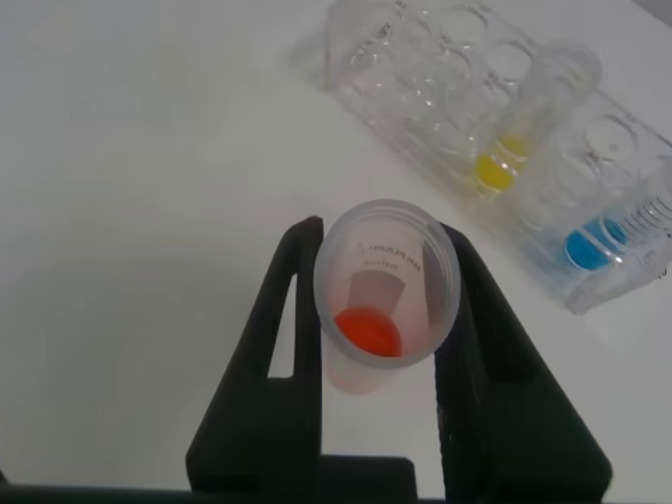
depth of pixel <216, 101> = 335 mm
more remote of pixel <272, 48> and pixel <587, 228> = Pixel <272, 48>
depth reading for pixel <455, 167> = 322 mm
